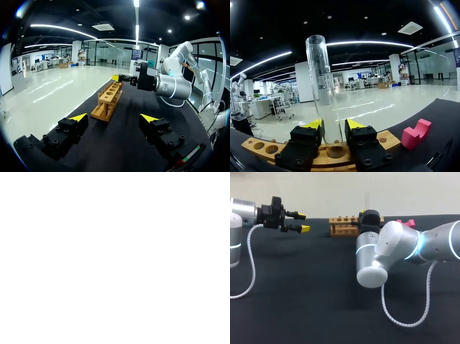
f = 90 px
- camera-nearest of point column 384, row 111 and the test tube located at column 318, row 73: the test tube located at column 318, row 73
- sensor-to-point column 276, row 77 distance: 458 centimetres
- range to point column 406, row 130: 14 centimetres
